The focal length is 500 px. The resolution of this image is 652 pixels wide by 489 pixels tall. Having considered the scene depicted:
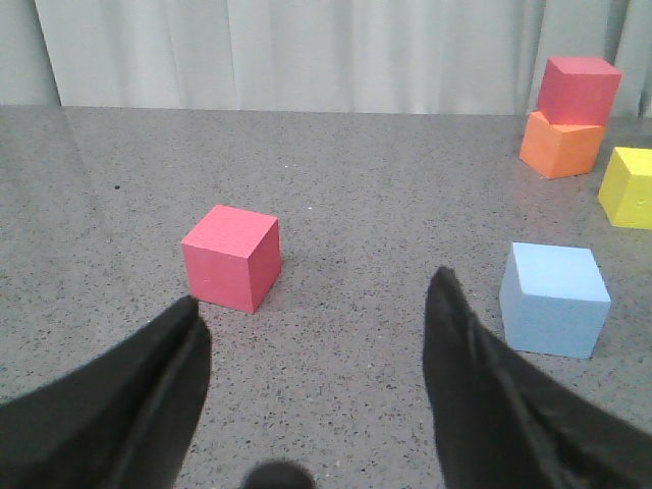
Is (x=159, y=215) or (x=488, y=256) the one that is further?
(x=159, y=215)

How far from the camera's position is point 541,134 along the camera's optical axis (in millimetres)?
594

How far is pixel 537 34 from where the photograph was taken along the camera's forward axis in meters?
0.694

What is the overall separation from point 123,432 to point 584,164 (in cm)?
62.6

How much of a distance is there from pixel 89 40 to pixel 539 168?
0.667 metres

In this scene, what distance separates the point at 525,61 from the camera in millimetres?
717

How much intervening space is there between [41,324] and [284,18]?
1.655ft

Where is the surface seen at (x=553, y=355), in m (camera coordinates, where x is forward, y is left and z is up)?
(0.380, -0.171, -0.100)

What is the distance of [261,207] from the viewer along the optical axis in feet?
1.828

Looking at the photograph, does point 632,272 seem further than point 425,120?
No

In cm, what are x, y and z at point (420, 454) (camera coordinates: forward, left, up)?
(31.7, -5.9, -14.7)

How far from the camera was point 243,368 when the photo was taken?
1.227 feet

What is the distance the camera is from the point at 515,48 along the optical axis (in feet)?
2.320

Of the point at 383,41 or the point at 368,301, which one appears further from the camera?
the point at 383,41

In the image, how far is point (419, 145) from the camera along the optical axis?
680 mm

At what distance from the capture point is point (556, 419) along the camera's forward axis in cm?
7.0

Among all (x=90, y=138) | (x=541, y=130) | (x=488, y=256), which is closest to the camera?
(x=488, y=256)

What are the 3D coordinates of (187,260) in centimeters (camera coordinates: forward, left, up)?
(41.0, 11.4, -3.1)

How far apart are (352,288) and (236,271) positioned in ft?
0.355

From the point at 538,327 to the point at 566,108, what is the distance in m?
0.304

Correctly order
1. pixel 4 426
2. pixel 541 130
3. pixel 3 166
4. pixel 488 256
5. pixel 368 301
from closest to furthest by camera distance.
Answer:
pixel 4 426 → pixel 368 301 → pixel 488 256 → pixel 541 130 → pixel 3 166

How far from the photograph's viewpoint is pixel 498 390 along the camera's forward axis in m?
0.081

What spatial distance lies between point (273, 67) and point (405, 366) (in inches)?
20.63
